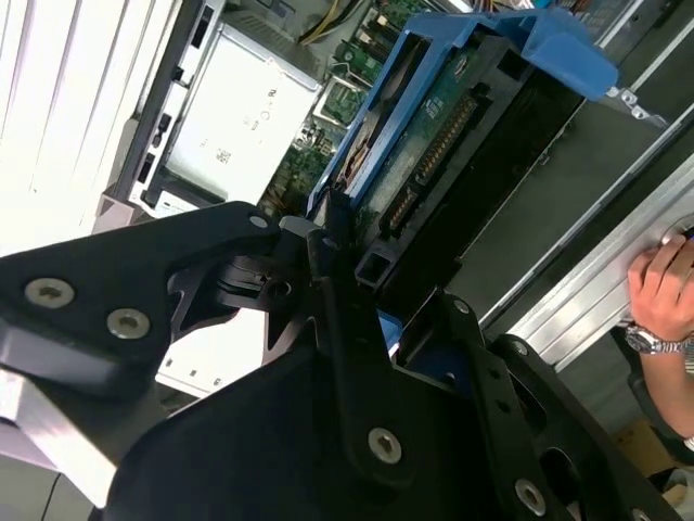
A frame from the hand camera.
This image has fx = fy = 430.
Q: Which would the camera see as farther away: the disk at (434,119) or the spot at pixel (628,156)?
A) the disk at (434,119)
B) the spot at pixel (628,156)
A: B)
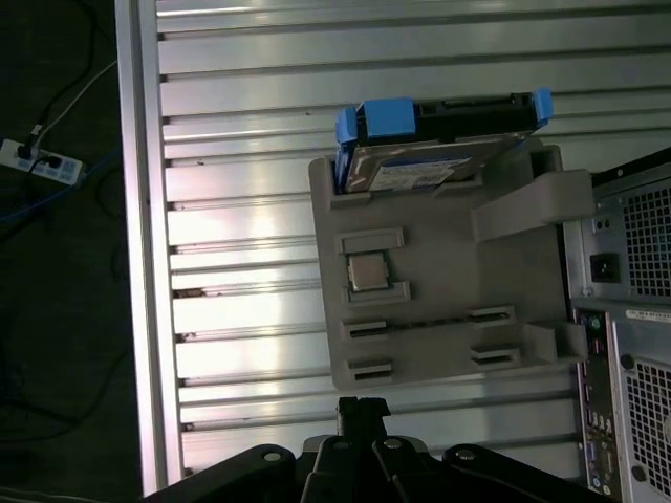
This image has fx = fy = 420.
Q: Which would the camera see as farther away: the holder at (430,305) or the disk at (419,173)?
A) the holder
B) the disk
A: A)
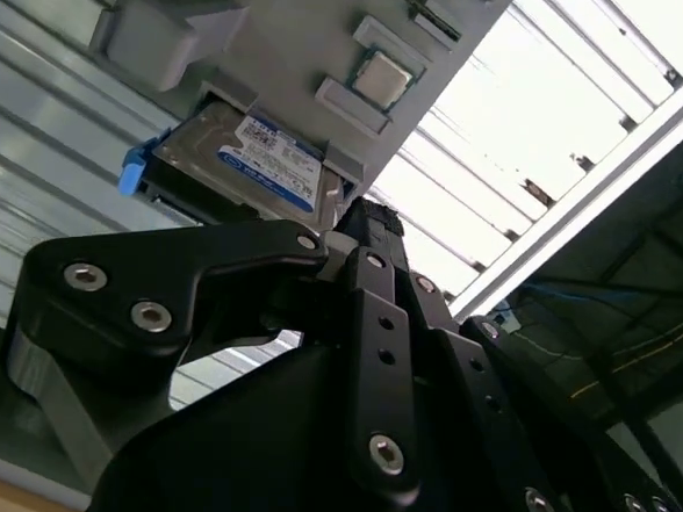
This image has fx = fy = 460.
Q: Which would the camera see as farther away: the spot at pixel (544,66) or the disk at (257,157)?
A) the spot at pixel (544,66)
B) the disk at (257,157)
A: A)
